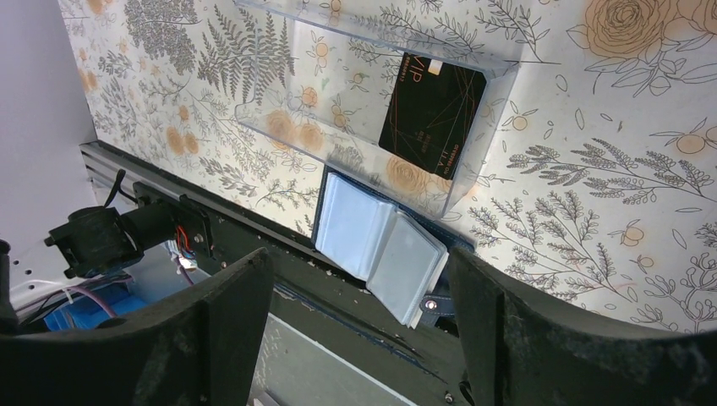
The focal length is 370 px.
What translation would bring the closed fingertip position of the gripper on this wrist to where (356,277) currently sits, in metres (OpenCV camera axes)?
(-0.005, 0.053, 0.223)

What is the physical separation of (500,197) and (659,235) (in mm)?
96

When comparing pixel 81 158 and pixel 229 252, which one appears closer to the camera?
pixel 229 252

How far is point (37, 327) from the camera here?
748 mm

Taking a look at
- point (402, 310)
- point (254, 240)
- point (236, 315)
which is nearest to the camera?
point (236, 315)

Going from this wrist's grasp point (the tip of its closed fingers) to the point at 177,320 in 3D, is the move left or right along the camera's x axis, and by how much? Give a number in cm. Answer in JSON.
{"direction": "left", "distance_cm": 3.7}

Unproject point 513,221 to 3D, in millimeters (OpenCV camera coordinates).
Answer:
(112, 10, 270)

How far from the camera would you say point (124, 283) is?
85.0 cm

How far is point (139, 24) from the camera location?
1.477 feet

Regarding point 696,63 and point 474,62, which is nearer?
point 696,63

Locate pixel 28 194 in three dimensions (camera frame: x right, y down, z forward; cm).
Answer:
(-61.7, -2.4, 66.8)

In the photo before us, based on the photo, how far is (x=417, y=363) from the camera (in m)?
0.380

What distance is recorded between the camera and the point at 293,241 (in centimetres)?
43.5

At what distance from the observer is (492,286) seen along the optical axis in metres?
0.099

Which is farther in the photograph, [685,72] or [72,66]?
[72,66]

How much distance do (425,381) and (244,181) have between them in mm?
304

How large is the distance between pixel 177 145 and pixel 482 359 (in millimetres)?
507

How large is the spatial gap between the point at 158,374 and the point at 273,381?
0.592m

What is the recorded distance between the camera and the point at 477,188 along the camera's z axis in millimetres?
277

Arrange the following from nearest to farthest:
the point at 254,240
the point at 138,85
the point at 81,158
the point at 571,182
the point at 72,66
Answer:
1. the point at 571,182
2. the point at 254,240
3. the point at 138,85
4. the point at 72,66
5. the point at 81,158

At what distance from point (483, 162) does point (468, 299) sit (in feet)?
0.552

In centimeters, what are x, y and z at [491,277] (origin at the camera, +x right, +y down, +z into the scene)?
(3.7, 2.0, 10.5)

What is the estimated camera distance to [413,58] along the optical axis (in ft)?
0.856

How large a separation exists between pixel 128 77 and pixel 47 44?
25.3 centimetres

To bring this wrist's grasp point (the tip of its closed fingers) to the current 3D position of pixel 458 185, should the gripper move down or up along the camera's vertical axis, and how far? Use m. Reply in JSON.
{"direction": "up", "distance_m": 0.035}

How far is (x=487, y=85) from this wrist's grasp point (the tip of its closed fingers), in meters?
0.161

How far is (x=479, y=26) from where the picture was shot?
0.773ft
